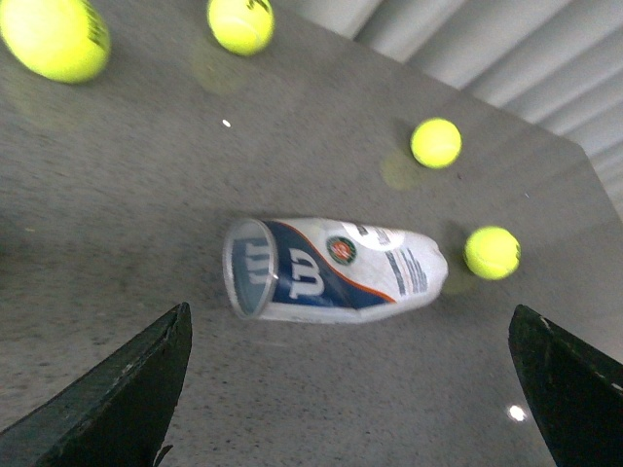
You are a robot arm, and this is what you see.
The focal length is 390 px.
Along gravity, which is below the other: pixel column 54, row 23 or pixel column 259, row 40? pixel column 259, row 40
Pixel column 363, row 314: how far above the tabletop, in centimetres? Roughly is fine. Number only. 5
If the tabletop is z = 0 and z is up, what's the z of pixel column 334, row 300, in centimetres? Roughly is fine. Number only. 6
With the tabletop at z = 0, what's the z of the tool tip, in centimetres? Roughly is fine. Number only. 21
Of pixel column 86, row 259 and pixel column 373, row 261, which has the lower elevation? pixel column 86, row 259
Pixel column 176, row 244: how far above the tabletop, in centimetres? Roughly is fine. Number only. 0
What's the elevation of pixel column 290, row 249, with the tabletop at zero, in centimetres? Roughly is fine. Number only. 7
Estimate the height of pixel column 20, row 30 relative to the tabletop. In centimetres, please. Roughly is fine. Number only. 4
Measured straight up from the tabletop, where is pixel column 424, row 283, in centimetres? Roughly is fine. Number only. 6
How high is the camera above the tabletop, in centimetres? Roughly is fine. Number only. 29
